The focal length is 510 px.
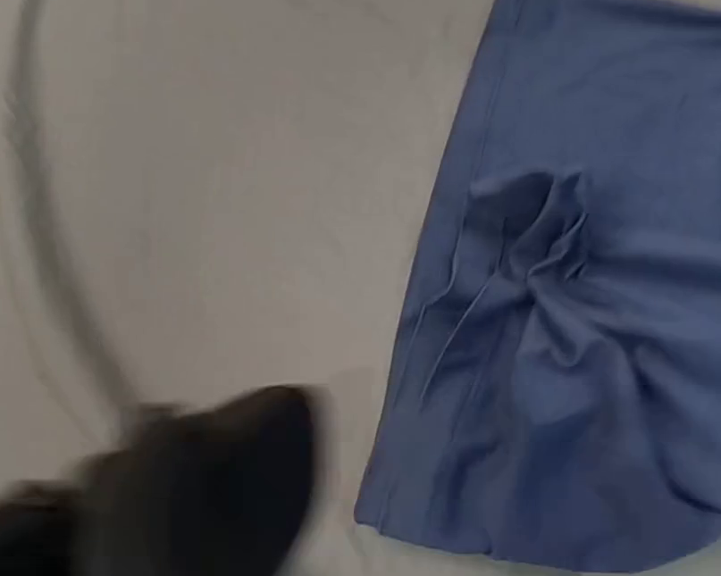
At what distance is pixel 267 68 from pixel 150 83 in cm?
8.4

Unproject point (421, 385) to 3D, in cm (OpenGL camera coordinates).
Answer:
(2.2, -3.8, -19.7)

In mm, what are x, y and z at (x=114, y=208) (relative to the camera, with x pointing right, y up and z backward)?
(-137, 34, -266)

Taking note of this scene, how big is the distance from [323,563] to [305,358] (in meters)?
0.080

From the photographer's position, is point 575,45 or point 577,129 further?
point 575,45

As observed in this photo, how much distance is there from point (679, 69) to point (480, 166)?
152mm

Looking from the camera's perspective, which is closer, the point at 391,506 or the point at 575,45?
the point at 391,506

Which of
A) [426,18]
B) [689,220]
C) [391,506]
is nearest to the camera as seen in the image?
[391,506]

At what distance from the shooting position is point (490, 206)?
0.722ft

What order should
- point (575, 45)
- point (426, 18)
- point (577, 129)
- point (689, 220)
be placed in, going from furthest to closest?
point (426, 18) > point (575, 45) > point (577, 129) > point (689, 220)

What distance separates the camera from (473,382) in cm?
19.3

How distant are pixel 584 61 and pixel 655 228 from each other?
12.4 centimetres

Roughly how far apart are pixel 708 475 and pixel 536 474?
6.6 cm

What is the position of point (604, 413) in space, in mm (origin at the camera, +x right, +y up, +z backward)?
(88, -52, -177)

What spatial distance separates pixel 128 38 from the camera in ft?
1.113

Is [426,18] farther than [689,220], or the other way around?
[426,18]

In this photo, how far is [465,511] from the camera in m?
0.175

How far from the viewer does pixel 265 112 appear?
27.8 cm

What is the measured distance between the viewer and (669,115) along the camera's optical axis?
23.1 cm

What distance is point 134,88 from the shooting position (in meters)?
0.309

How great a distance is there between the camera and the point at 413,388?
0.197m

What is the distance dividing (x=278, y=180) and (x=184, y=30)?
171 millimetres

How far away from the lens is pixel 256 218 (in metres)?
0.247
